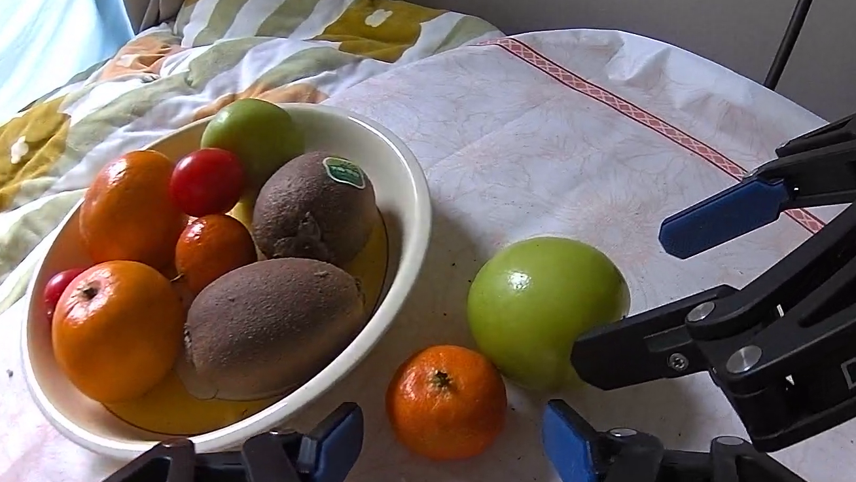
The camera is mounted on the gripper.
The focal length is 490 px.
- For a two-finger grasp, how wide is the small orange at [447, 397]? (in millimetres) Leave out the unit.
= 38
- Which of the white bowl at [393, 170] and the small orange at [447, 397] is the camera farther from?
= white bowl
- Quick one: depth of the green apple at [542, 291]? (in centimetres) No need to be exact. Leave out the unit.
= 15
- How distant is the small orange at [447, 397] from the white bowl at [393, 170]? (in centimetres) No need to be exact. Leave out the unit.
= 11
